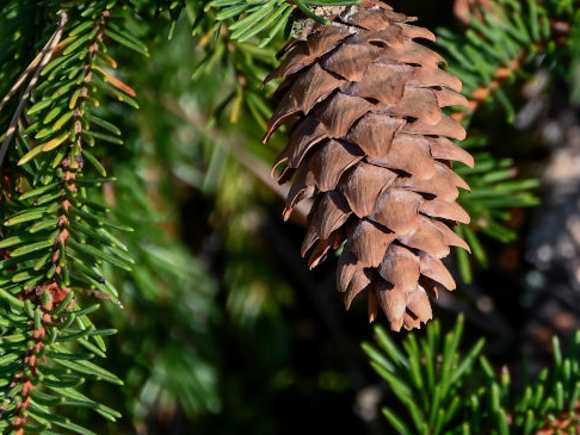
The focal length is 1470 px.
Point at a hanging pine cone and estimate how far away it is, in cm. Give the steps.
Position in the image: (374, 157)
Edges: (347, 7), (402, 327)
Size in pixels = sqrt((402 - 347)**2 + (327 - 7)**2) = 325 px
Physical size ~ 7.6 cm
Distance from the camera = focal length * physical size / size in pixels = 1470 * 7.6 / 325 = 34.4 cm
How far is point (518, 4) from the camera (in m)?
0.437
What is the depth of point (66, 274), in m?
0.352
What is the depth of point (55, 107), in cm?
35.5
